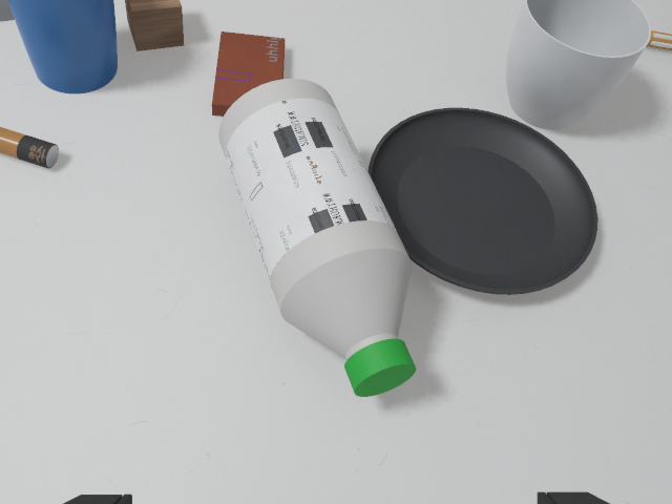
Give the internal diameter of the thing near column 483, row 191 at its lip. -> 13.4 cm
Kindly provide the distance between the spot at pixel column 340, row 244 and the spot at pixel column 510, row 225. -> 14.5 cm
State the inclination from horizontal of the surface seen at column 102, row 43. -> 87°
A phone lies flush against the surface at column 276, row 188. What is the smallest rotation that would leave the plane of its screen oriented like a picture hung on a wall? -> 49°
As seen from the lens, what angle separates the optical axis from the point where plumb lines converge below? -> 35°
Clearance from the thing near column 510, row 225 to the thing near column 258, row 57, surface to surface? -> 6.4 cm
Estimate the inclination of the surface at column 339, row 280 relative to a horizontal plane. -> 39°
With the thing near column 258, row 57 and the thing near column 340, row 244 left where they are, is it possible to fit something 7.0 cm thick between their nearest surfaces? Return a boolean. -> False
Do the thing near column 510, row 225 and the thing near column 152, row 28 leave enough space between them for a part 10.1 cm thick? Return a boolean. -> True
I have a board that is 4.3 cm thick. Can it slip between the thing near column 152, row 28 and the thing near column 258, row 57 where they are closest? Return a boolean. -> False
